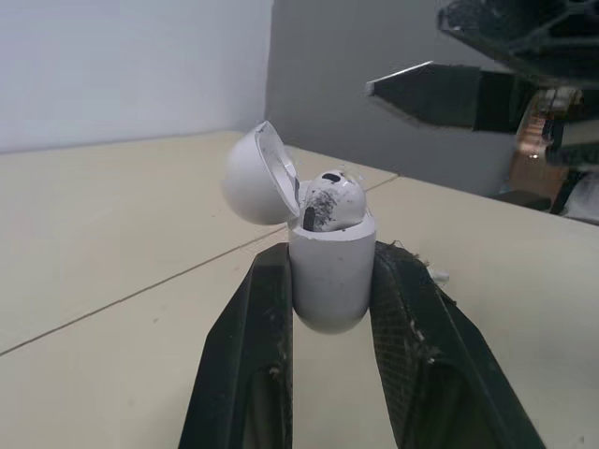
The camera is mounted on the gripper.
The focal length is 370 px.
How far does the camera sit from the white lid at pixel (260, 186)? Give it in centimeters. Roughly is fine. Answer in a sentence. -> From where the picture was taken, the white lid at pixel (260, 186) is about 8 centimeters away.
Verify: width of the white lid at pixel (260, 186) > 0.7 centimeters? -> Yep.
